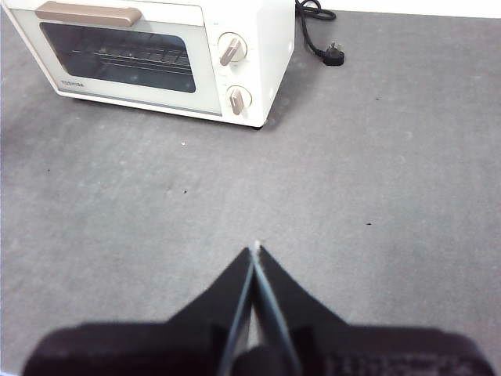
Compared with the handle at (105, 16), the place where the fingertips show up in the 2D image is lower.
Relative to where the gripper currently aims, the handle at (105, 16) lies 17.5 cm to the left and 10.8 cm up.
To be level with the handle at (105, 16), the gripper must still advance 34.1 cm.
